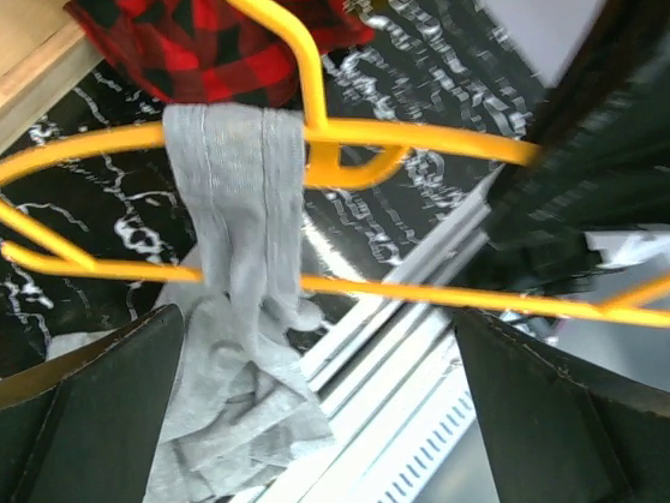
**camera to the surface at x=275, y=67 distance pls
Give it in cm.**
49.8 cm.

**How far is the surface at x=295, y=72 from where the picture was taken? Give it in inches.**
19.8 in.

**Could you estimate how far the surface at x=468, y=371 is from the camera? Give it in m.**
0.145 m.

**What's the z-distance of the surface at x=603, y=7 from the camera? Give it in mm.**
132 mm.

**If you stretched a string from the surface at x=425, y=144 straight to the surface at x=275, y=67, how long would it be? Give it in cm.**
39.3 cm.

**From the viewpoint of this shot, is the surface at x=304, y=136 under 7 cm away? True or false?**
False.

